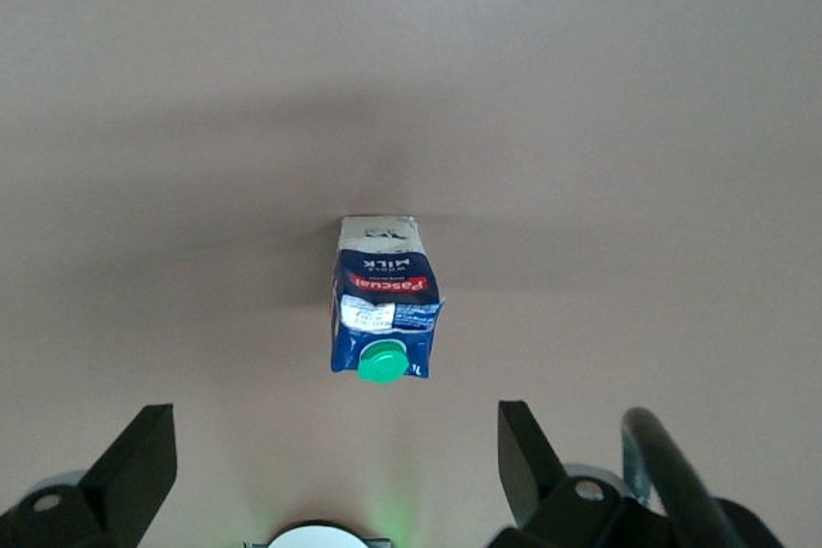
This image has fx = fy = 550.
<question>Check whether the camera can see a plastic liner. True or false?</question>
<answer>False.</answer>
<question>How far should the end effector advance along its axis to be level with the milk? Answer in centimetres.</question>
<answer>For the fingertips to be even with the milk, the arm must advance 19.7 cm.</answer>
